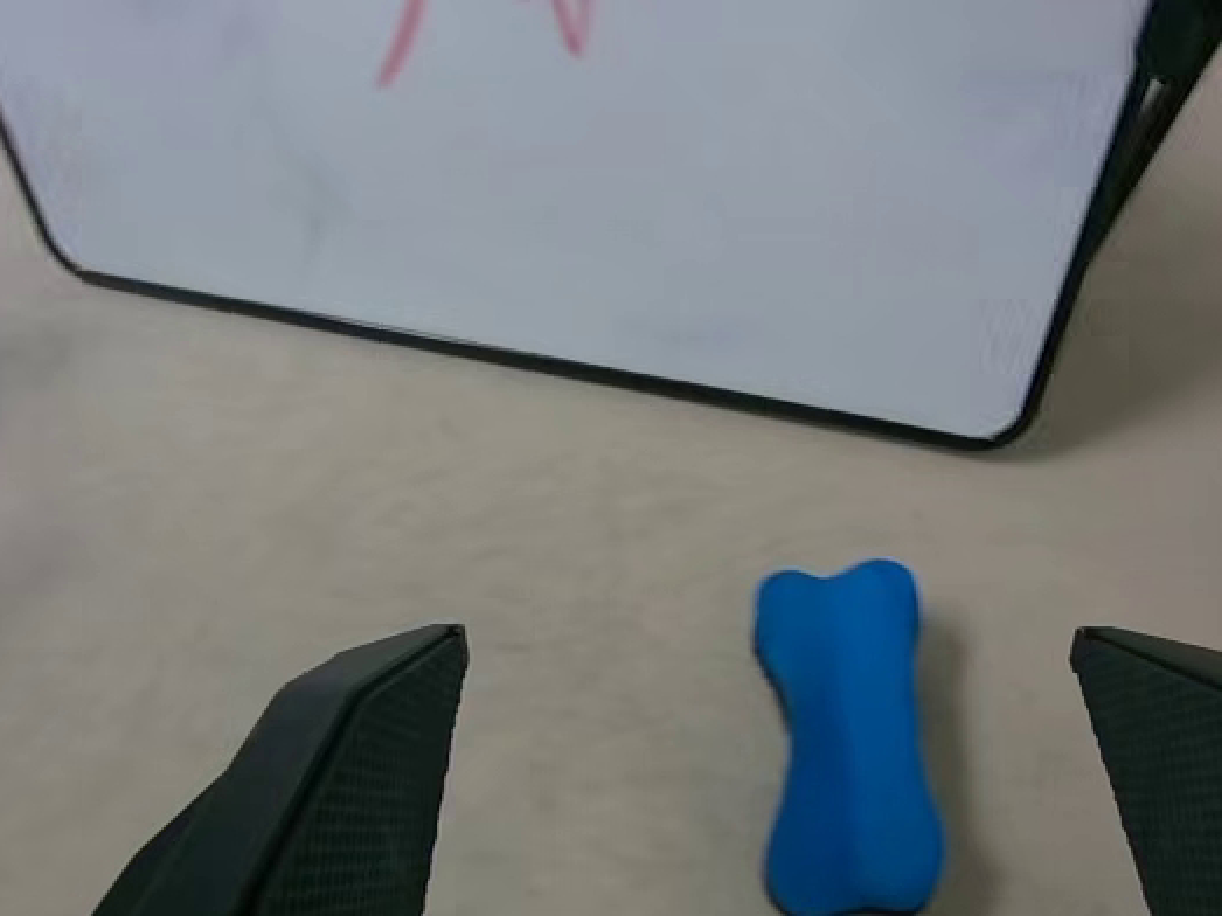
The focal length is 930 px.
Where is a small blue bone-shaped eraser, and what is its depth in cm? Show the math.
Pixel: (849, 737)
Endpoints: (843, 572), (857, 915)
Apparent size = √((857 − 843)² + (915 − 572)²) = 343 px
Real size ≈ 6.8 cm
Depth = focal length × real size / apparent size = 930 × 6.8 / 343 = 18.4 cm
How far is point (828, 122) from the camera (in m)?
0.190
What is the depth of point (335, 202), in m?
0.229
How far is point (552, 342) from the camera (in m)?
0.239
